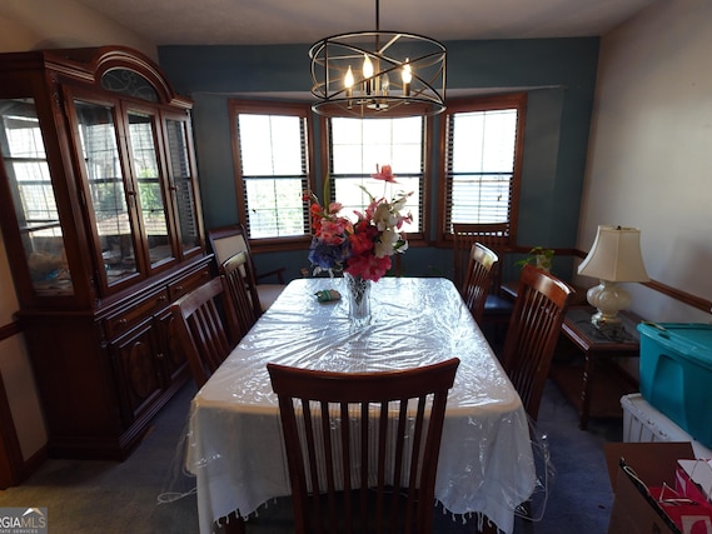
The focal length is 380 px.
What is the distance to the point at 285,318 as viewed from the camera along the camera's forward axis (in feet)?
6.21

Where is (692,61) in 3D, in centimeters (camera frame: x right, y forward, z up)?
(184, 204, 112)

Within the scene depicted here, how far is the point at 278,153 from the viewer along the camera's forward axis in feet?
11.6

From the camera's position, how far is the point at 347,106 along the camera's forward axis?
1759 millimetres

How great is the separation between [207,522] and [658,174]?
288 cm

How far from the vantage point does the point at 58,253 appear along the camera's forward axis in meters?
1.94

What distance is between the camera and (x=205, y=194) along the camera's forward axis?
3383 mm

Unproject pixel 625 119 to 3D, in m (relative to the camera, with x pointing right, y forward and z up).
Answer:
(1.87, 2.61, 1.02)

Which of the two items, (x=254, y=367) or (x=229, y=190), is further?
(x=229, y=190)

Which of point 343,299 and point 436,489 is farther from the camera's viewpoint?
point 343,299

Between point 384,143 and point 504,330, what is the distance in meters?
2.02

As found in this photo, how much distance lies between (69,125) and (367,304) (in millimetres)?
1606

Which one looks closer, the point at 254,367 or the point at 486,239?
the point at 254,367

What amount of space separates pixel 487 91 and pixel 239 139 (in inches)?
84.3

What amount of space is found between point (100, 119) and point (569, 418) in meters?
3.17

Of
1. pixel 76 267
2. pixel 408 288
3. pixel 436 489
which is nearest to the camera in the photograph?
pixel 436 489

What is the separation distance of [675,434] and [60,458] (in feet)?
10.0

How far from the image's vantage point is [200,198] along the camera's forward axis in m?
3.24

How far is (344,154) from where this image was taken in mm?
3597

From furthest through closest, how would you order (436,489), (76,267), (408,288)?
(408,288) > (76,267) > (436,489)

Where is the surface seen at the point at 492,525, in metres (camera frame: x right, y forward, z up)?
(0.43, 1.20, -0.82)

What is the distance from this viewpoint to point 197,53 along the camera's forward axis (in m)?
3.11

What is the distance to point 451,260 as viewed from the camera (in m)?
3.63
